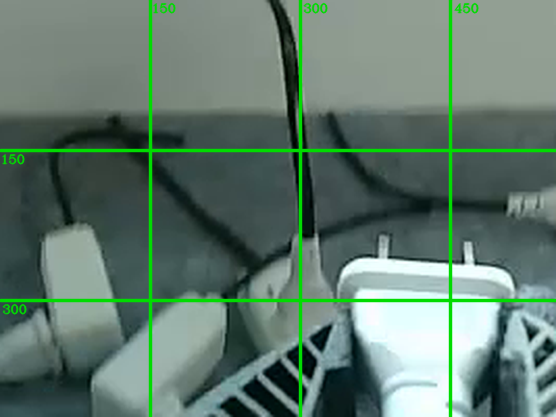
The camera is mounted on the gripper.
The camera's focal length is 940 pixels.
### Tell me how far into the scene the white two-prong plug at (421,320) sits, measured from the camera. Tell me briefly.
12.7 cm from the camera.

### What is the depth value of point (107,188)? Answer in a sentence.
The depth is 44.0 cm.

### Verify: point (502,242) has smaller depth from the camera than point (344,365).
no

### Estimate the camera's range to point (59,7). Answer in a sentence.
I'd estimate 45.7 cm.

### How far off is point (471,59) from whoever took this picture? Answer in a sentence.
Its depth is about 50.4 cm.

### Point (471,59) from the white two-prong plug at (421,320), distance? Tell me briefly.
Around 39.8 cm.

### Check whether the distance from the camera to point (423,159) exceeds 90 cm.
no

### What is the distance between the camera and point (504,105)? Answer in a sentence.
I'd estimate 52.5 cm.

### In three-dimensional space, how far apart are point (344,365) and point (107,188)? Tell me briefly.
About 33.0 cm apart.

